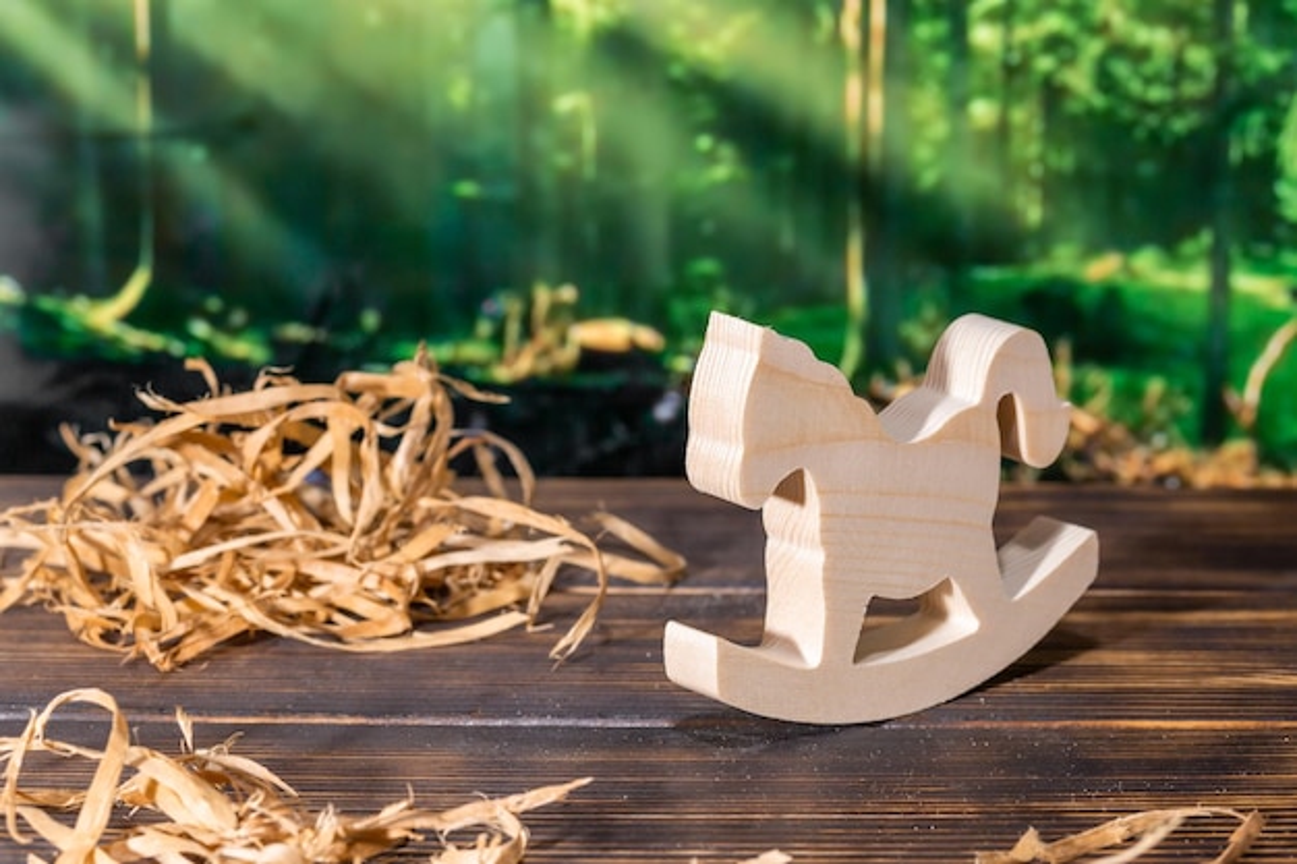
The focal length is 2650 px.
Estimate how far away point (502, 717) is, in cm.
76.4
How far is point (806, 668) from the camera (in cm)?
74.6
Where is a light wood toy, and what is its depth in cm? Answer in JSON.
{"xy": [877, 521], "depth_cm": 75.3}
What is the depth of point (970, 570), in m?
0.777
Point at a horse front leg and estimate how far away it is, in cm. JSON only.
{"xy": [806, 583], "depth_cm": 74.9}
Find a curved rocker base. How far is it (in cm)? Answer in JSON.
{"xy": [900, 647], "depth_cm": 77.2}
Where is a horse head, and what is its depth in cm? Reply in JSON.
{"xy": [761, 411], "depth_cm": 72.0}
